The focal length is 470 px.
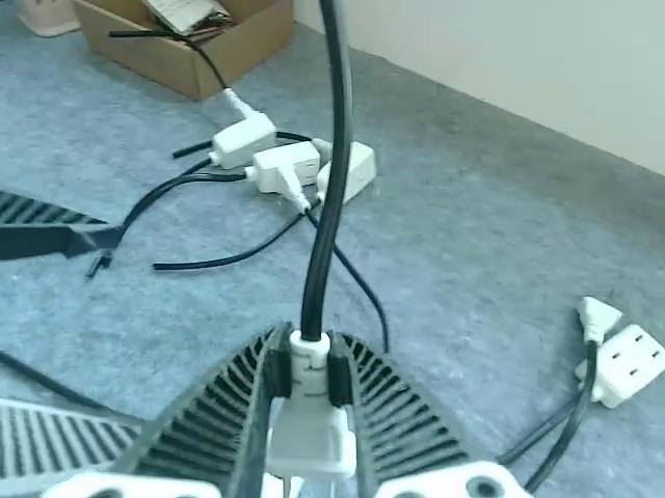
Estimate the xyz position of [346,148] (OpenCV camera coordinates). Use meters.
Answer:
(0.000, -0.024, 0.111)

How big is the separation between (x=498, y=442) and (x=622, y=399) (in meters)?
0.075

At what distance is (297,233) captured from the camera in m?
0.338

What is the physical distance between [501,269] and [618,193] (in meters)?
0.143

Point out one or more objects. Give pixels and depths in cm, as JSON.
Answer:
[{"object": "plug", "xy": [307, 437], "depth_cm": 11.8}]

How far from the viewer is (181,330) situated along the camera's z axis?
0.284 m

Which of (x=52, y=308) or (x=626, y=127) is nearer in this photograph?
(x=52, y=308)

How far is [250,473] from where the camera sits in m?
0.086

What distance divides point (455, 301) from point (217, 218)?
7.02 inches

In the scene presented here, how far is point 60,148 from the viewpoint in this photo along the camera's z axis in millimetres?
376

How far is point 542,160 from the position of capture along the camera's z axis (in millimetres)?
410

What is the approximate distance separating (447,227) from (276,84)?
0.743 ft

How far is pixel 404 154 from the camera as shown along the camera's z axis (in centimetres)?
40.3

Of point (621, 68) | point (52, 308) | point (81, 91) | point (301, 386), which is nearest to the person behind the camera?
point (301, 386)

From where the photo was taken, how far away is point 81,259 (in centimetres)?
31.1

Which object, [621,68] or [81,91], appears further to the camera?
[81,91]

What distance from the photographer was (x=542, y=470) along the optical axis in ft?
0.755

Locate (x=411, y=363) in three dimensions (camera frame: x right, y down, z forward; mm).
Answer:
(40, 68, 281)
